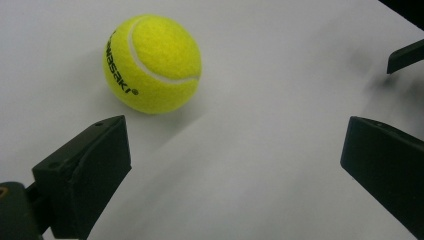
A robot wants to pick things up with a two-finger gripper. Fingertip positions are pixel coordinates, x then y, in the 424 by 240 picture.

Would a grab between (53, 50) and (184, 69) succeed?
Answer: No

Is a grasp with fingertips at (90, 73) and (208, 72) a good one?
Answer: Yes

